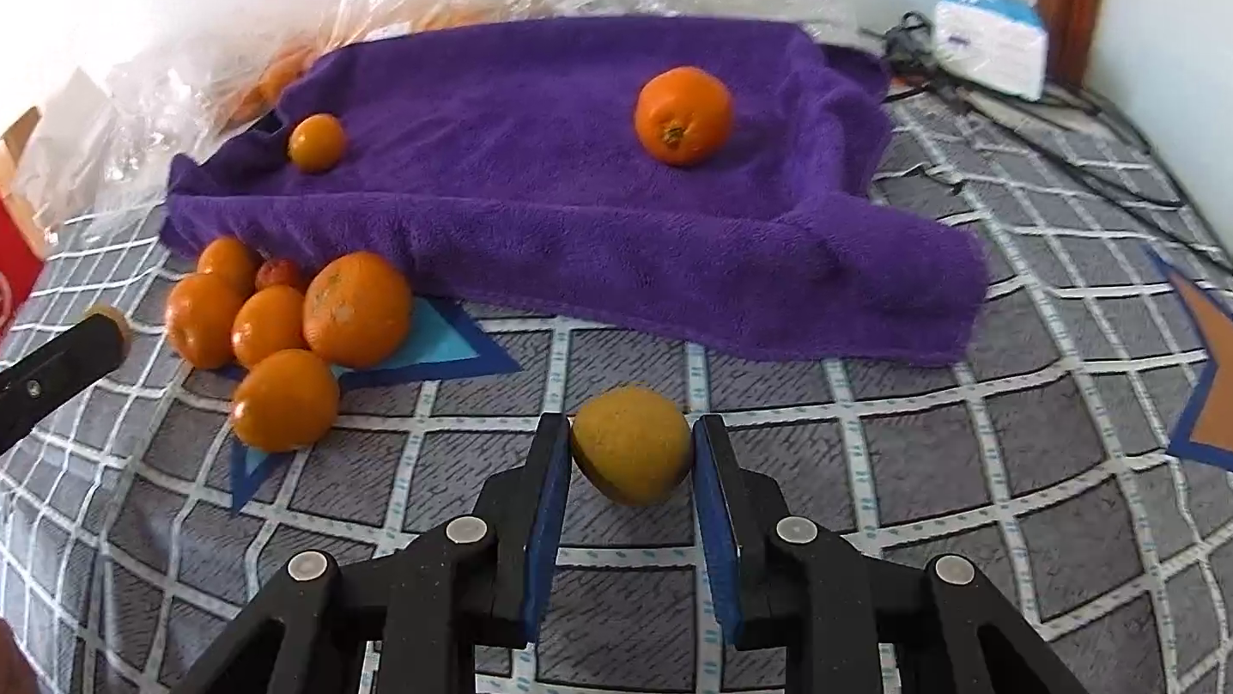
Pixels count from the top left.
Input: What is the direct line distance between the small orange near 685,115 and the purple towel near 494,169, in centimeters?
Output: 9.4 cm.
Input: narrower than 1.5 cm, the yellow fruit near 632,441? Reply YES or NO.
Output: NO.
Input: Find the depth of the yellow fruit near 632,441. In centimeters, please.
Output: 10.7 cm.
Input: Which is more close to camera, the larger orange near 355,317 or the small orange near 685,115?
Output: The larger orange.
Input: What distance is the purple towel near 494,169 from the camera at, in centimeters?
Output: 23.9 cm.
